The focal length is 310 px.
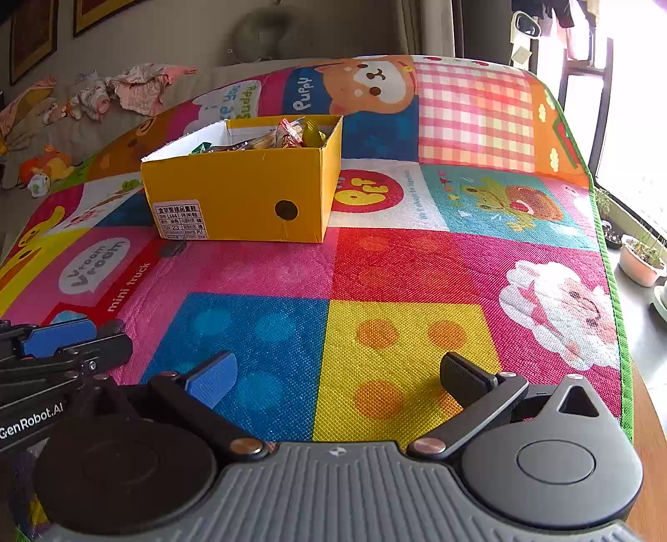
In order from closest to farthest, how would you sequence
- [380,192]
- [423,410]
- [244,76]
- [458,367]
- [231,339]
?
1. [458,367]
2. [423,410]
3. [231,339]
4. [380,192]
5. [244,76]

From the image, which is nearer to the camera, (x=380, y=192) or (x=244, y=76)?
(x=380, y=192)

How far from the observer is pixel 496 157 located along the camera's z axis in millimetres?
398

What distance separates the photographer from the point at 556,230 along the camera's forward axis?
0.283 metres

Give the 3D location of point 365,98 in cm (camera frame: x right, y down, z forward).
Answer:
(4.1, -26.7, 39.6)

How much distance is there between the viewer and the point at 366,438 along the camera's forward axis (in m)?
0.126

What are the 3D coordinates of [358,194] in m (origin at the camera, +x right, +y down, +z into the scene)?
(0.023, -0.097, 0.333)

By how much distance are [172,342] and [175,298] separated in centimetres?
4.2

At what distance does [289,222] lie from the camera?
23.9cm

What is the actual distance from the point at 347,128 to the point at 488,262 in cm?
28.8

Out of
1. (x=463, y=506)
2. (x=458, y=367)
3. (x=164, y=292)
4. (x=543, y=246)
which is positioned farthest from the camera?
(x=543, y=246)

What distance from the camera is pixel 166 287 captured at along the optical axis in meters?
0.207

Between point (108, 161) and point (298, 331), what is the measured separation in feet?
1.765

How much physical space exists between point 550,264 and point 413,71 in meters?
0.356

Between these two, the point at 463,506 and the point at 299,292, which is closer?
the point at 463,506

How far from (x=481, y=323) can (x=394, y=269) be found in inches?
2.92

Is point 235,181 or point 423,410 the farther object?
point 235,181

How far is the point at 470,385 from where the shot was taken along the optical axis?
10.1 centimetres

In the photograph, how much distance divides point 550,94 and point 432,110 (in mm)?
239

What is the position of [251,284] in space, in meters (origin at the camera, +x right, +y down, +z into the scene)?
(-0.060, 0.002, 0.210)

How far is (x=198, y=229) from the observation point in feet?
0.816

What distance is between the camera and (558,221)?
30.0cm

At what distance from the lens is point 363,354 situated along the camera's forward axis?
0.164m
